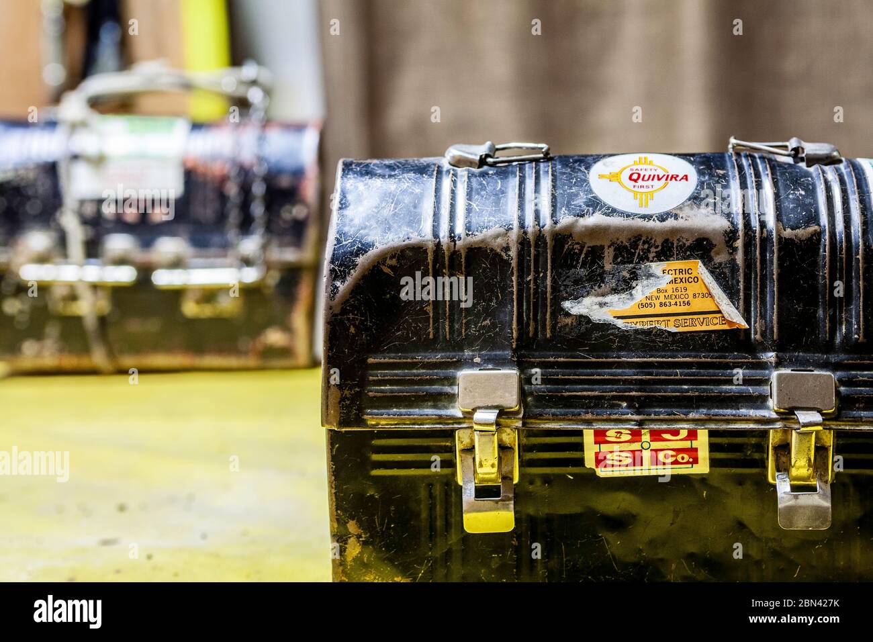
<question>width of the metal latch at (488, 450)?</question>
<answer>2.5 cm</answer>
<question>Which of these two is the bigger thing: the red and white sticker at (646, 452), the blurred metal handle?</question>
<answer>The blurred metal handle</answer>
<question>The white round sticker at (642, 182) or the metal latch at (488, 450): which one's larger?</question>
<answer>The metal latch</answer>
